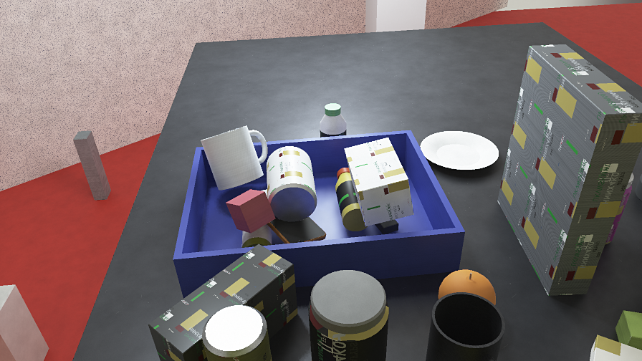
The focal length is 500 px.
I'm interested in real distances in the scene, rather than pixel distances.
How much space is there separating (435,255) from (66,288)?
1808 mm

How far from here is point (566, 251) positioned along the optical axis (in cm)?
64.3

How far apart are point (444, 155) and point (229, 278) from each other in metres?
0.554

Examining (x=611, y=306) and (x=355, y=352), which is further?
(x=611, y=306)

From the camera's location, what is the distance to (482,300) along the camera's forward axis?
56.3 centimetres

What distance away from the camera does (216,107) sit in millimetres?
1224

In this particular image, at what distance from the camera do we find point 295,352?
627 millimetres

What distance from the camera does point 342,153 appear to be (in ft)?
3.090

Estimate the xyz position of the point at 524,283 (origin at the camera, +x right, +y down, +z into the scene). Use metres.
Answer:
(0.290, 0.146, 0.710)

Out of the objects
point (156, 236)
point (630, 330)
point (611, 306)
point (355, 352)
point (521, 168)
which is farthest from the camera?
point (156, 236)

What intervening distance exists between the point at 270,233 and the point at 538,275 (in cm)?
39.8

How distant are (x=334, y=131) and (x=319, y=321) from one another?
501 millimetres

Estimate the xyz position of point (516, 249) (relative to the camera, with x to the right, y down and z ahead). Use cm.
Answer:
(30.1, 10.6, 76.9)

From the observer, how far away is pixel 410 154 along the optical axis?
2.997 ft

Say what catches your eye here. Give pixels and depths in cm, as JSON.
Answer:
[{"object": "box", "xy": [567, 165], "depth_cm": 61.9}, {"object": "jar", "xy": [348, 318], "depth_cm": 49.5}]

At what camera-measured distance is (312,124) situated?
1132 millimetres

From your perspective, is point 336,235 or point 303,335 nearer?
point 303,335

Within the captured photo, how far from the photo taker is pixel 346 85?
1309 millimetres
